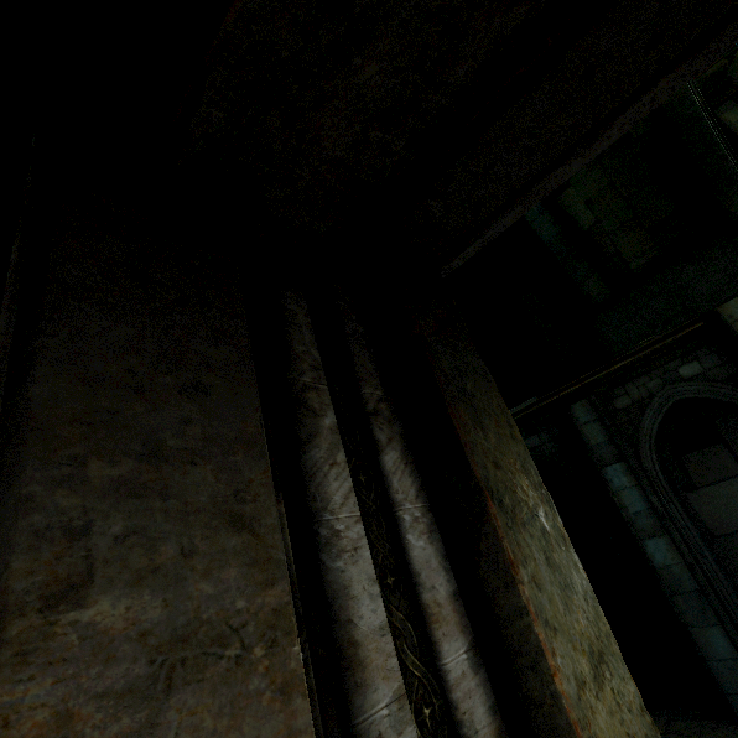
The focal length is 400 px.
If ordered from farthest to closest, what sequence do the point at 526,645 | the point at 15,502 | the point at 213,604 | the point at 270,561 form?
the point at 526,645
the point at 270,561
the point at 213,604
the point at 15,502

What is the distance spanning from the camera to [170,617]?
0.68 metres

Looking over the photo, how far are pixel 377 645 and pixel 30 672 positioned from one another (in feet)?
2.62

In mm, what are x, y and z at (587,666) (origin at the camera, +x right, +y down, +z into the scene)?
(747, 1021, 1325)

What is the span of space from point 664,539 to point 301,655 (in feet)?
24.9

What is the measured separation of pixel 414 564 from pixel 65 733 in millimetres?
1005

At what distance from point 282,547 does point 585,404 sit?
305 inches

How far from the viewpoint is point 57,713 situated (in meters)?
0.54

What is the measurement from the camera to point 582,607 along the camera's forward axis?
4.96ft

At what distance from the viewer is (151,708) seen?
607 millimetres

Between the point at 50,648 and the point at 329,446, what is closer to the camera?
the point at 50,648

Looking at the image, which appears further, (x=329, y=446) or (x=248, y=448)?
(x=329, y=446)

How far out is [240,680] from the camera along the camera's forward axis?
2.31ft

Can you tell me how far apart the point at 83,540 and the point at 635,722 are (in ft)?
6.03

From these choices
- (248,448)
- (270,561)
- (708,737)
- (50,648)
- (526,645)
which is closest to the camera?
(50,648)

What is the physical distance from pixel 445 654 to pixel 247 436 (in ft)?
3.08

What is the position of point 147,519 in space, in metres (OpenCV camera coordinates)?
(-0.41, 0.28, 0.74)

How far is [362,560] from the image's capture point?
3.91ft

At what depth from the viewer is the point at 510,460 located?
68.5 inches

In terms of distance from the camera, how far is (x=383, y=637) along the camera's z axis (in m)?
1.10

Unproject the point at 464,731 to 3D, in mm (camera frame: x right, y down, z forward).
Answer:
(280, 1059, 1136)

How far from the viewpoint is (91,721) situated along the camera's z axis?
56 centimetres
